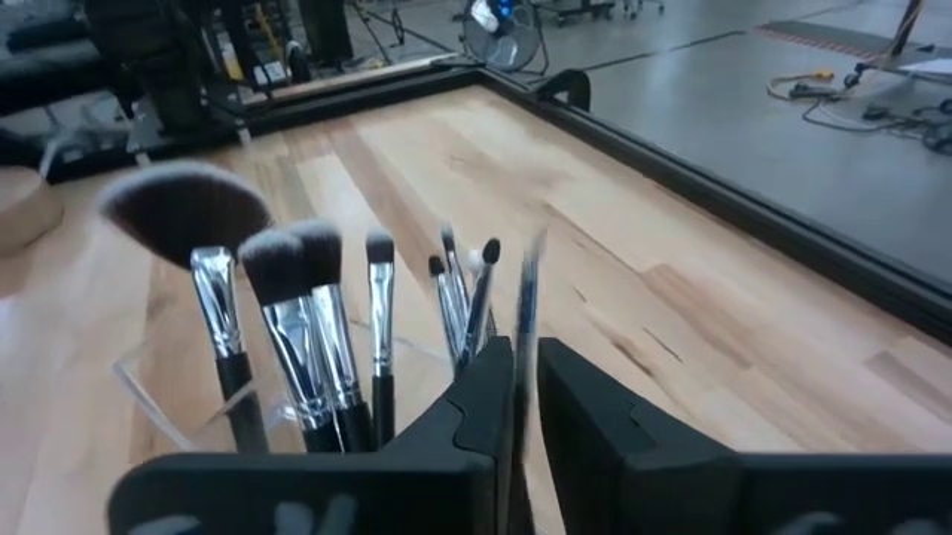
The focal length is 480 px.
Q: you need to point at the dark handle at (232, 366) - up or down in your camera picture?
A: Down.
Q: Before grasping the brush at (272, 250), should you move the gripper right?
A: No.
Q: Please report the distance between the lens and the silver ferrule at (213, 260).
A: About 20.0 centimeters.
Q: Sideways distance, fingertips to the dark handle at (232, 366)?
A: 11.1 centimeters left.
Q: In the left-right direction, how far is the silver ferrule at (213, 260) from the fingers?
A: 12.1 centimeters left.
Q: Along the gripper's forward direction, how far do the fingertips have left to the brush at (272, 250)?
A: About 6.8 centimeters.
